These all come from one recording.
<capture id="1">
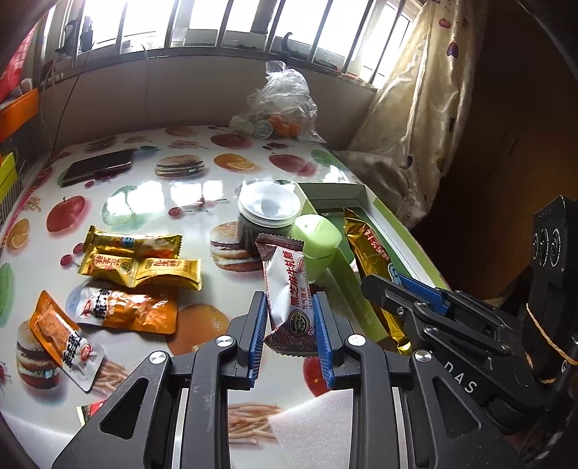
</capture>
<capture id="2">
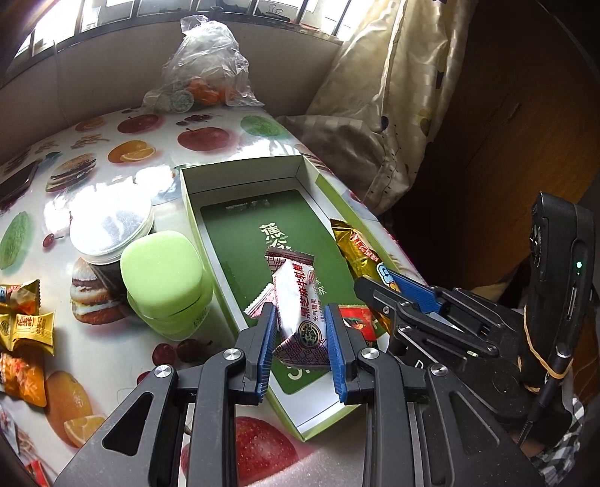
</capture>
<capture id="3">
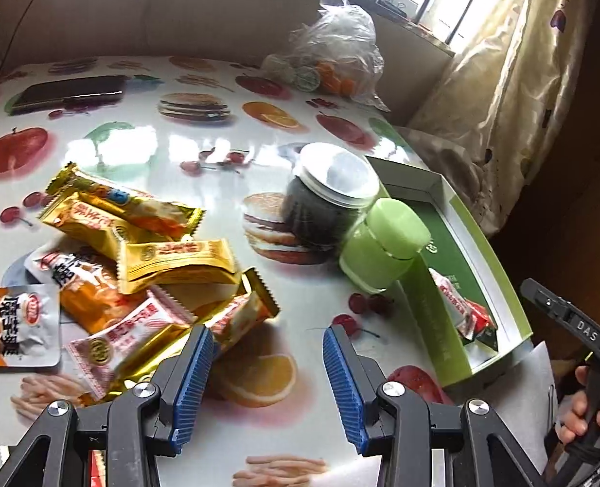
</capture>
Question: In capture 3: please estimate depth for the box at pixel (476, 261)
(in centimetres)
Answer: 33.1

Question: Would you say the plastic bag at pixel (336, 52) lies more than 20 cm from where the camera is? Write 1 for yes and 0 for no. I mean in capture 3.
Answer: 1

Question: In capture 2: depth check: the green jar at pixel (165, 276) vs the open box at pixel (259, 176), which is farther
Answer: open box

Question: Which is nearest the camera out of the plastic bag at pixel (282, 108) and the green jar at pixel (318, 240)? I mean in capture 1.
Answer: green jar

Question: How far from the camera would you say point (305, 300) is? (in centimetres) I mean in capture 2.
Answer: 11.2

